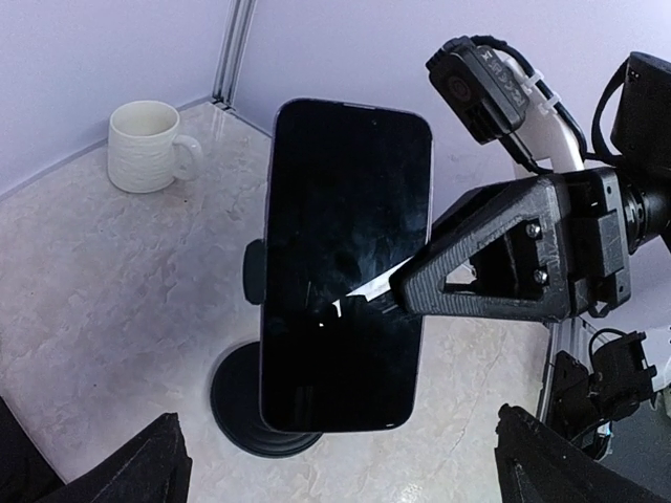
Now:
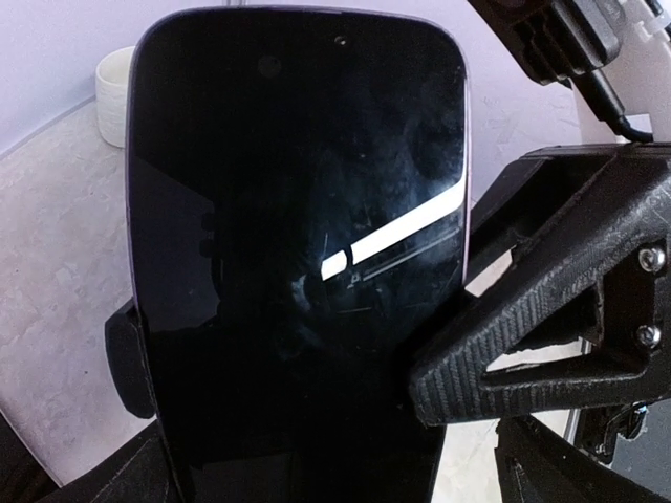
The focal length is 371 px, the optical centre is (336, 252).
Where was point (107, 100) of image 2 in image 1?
[118, 147]
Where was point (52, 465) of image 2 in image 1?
[59, 465]
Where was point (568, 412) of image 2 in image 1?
hidden
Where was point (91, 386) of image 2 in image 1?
[99, 397]
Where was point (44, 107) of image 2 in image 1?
[57, 147]
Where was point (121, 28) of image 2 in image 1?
[129, 81]
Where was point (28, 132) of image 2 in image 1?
[41, 169]
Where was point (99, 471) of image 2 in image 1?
on the gripper
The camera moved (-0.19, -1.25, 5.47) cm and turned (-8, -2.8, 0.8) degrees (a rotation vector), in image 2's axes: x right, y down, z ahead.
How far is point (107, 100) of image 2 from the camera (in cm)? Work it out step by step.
Match in image 1: (118, 147)
Lens distortion: too large to triangulate
Depth ≈ 31.0 cm
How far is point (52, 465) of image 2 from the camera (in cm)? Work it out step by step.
Match in image 1: (59, 465)
Lens distortion: too large to triangulate
Depth ≈ 18.7 cm
